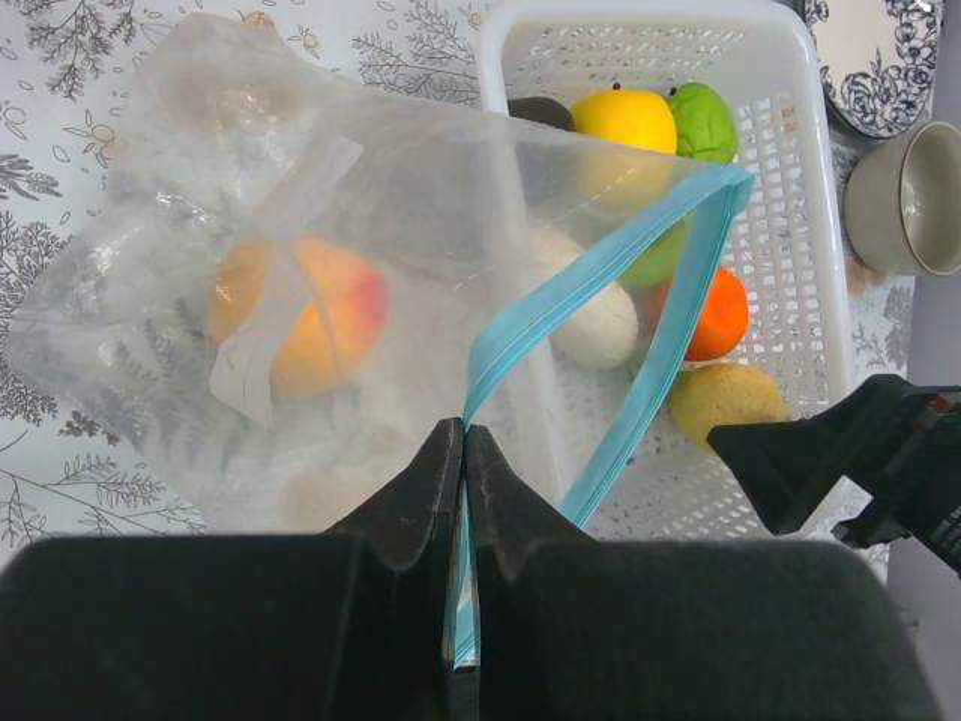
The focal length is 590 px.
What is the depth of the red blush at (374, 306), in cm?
33.0
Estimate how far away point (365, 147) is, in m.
0.32
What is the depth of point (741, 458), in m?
0.35
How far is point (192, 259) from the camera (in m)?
0.32
